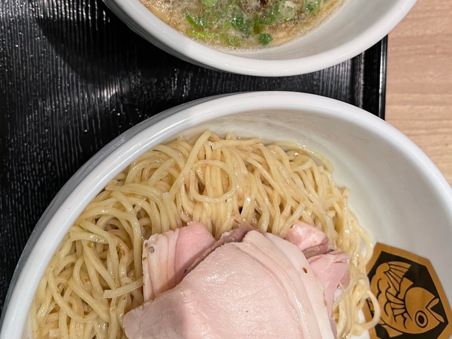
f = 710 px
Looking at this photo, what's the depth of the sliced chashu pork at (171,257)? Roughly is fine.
About 32 centimeters from the camera.
